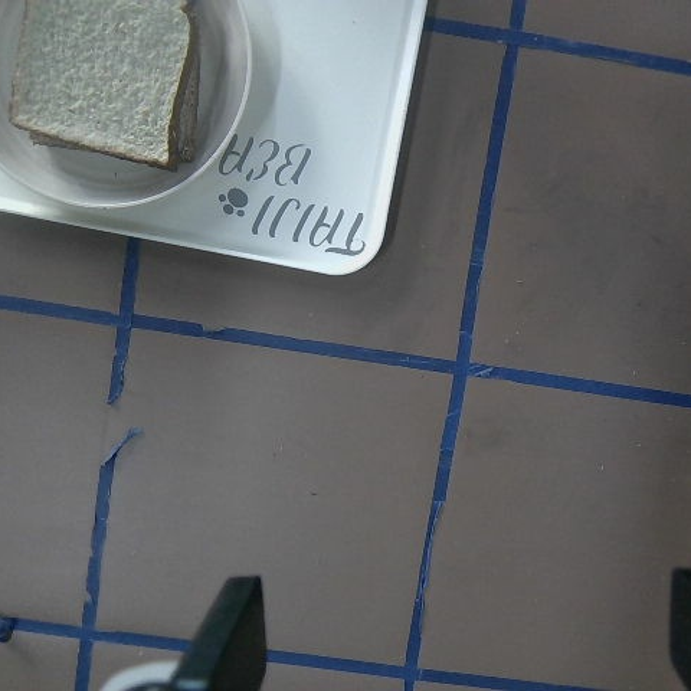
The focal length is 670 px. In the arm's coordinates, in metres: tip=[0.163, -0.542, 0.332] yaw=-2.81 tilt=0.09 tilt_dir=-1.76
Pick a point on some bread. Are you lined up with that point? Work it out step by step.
Bread: pixel (108, 68)
Spot straight below the gripper: (410, 411)
Offset right in the image ≈ -0.189 m
Offset up in the image ≈ 0.232 m
Image right, in the arm's axes = (cos(yaw), sin(yaw)) = (cos(-2.81), sin(-2.81)) = (-0.946, -0.326)
Image up, in the arm's axes = (-sin(yaw), cos(yaw)) = (0.326, -0.946)
Move = offset right × image right + offset up × image up = -0.189 × (-0.946, -0.326) + 0.232 × (0.326, -0.946) = (0.254, -0.158) m
Goal = tip + move = (0.163, -0.542) + (0.254, -0.158) = (0.417, -0.700) m
Distance to move = √(0.254² + (-0.158)²) = 0.299 m
Lined up (within 0.02 m)? 0.299 ≥ 0.02, so no
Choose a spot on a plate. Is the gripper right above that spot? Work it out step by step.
Plate: pixel (82, 179)
Spot straight below the gripper: (410, 411)
Offset right in the image ≈ -0.225 m
Offset up in the image ≈ 0.172 m
Image right, in the arm's axes = (cos(yaw), sin(yaw)) = (cos(-2.81), sin(-2.81)) = (-0.946, -0.326)
Image up, in the arm's axes = (-sin(yaw), cos(yaw)) = (0.326, -0.946)
Move = offset right × image right + offset up × image up = -0.225 × (-0.946, -0.326) + 0.172 × (0.326, -0.946) = (0.269, -0.089) m
Goal = tip + move = (0.163, -0.542) + (0.269, -0.089) = (0.432, -0.631) m
Distance to move = √(0.269² + (-0.089)²) = 0.283 m
Lined up (within 0.02 m)? 0.283 ≥ 0.02, so no
